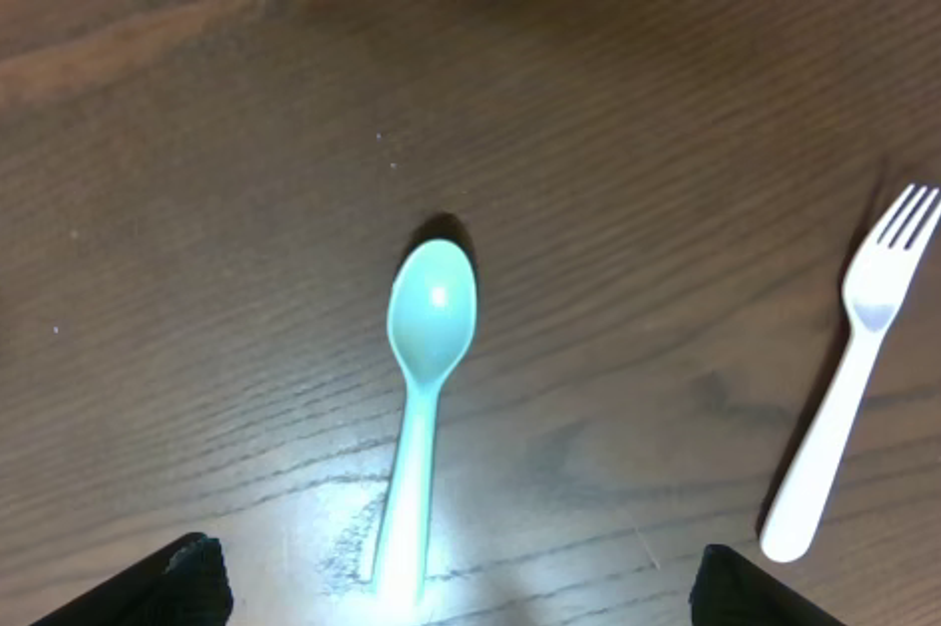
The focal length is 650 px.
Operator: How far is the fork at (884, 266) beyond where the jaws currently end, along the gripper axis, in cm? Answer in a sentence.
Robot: Projected onto the approach axis, the distance from the fingertips to the fork at (884, 266) comes to 16.6 cm.
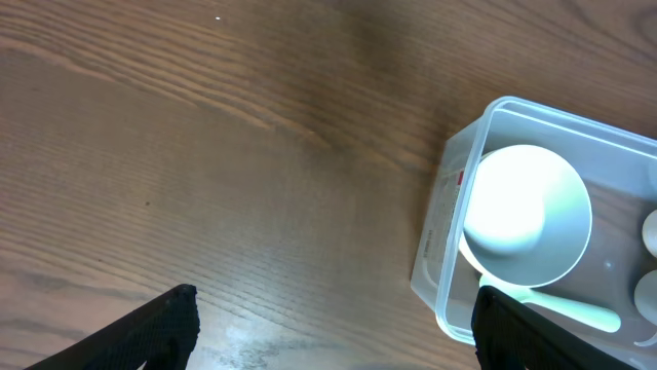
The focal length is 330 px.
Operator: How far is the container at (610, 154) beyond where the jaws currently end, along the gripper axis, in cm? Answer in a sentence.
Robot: Projected onto the approach axis, the distance from the fingertips to the container at (610, 154) comes to 19.8 cm.
